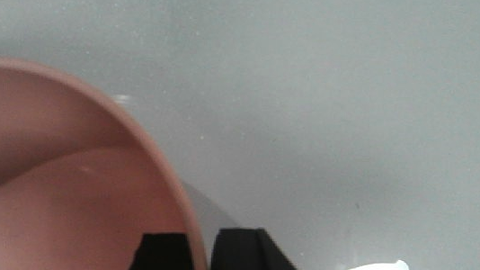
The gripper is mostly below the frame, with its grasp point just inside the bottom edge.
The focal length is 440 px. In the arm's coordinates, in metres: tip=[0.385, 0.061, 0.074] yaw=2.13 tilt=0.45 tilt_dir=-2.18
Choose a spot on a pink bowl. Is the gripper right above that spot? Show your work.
Pink bowl: at (40, 185)
Spot straight below the gripper: (205, 266)
Offset right in the image ≈ -0.066 m
Offset up in the image ≈ 0.020 m
Image right, in the arm's axes = (cos(yaw), sin(yaw)) = (cos(2.13), sin(2.13)) = (-0.531, 0.848)
Image up, in the arm's axes = (-sin(yaw), cos(yaw)) = (-0.848, -0.531)
Move = offset right · image right + offset up · image up = -0.066 · (-0.531, 0.848) + 0.020 · (-0.848, -0.531) = (0.018, -0.067) m
Goal = tip + move = (0.385, 0.061) + (0.018, -0.067) = (0.403, -0.006) m
Length of the move = √(0.018² + (-0.067)²) = 0.069 m
Lined up (within 0.02 m)? 0.069 ≥ 0.02, so no
